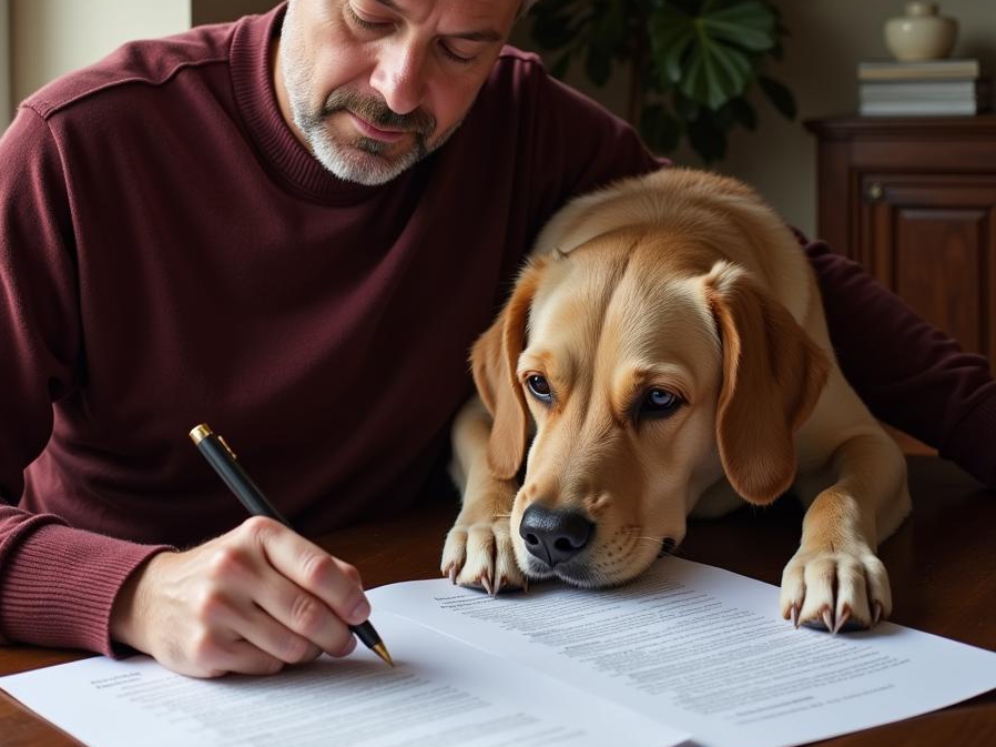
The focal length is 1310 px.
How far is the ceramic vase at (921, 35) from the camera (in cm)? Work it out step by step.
Edges: (883, 32), (957, 32)
True size: about 19.9 cm
Size in pixels = 957 - 883 = 74 px
Distance from the camera = focal length * true size / size in pixels = 1310 * 19.9 / 74 = 352.3 cm
